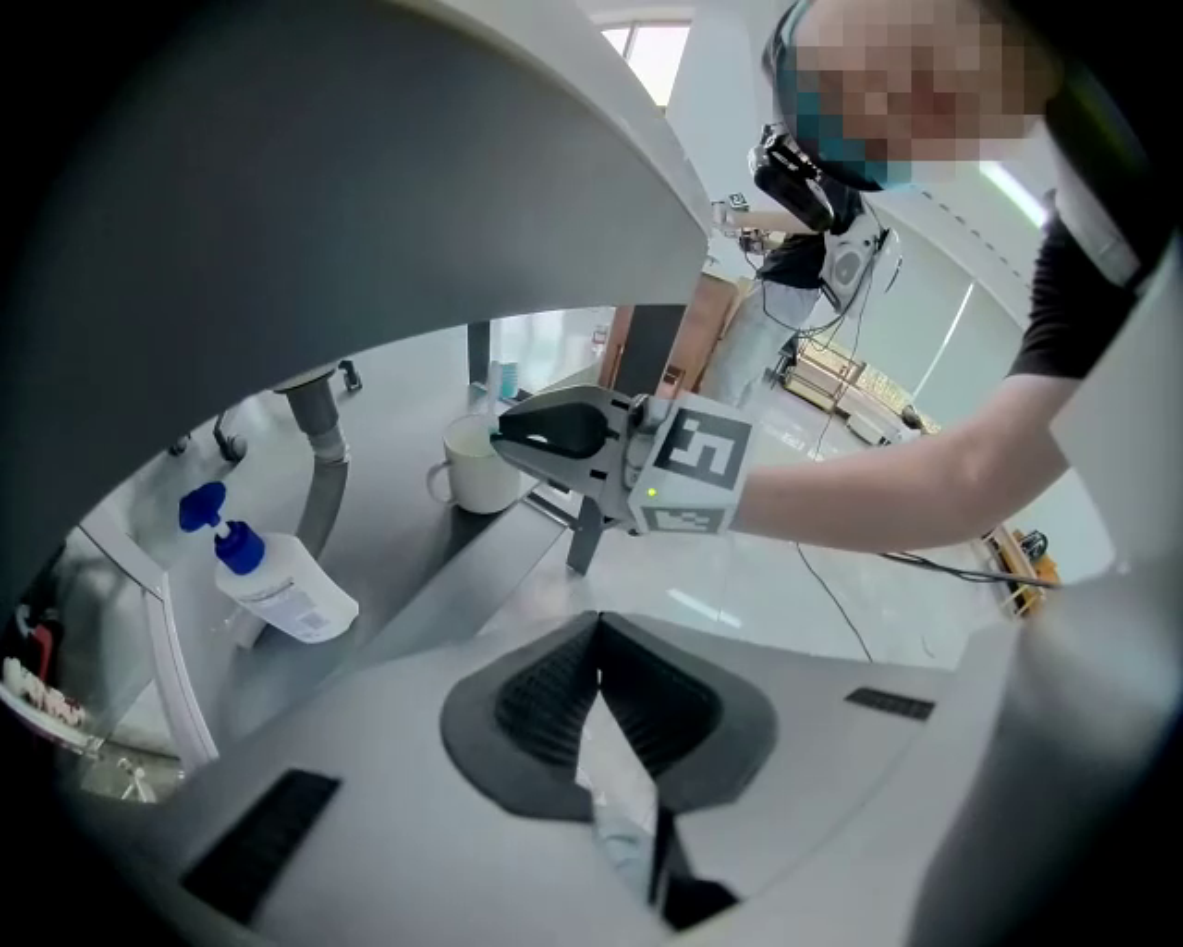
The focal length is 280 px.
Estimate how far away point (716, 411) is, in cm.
17.2
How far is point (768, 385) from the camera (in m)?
2.946
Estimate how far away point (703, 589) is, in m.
0.825
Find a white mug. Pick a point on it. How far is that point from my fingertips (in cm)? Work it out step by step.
Where the fingertips would meet: at (611, 604), depth ≈ 11.0 cm
White mug: at (483, 481), depth ≈ 28.7 cm
Ahead = object depth − fingertip depth = 28.7 − 11.0 = 17.7 cm
Right of the fingertips ≈ -12.4 cm
Down from the fingertips ≈ -4.7 cm
Distance = √(ahead² + right² + down²) = √(17.7² + (-12.4)² + (-4.7)²) = 22.1 cm
